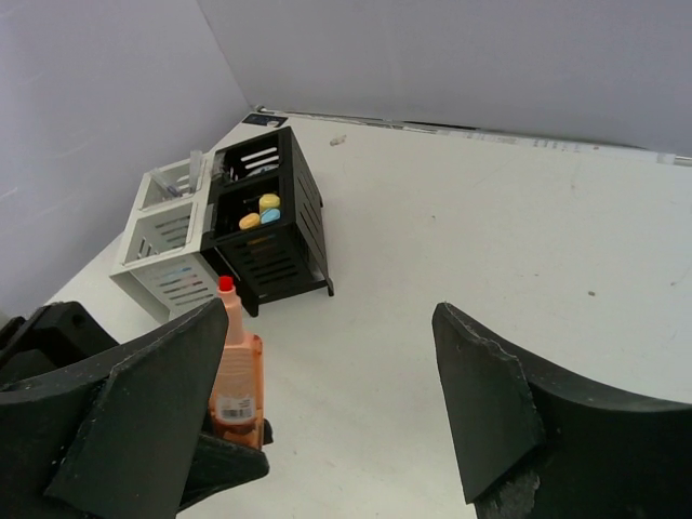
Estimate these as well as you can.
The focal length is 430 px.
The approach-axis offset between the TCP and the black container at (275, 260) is 22 cm.
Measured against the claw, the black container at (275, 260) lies left.
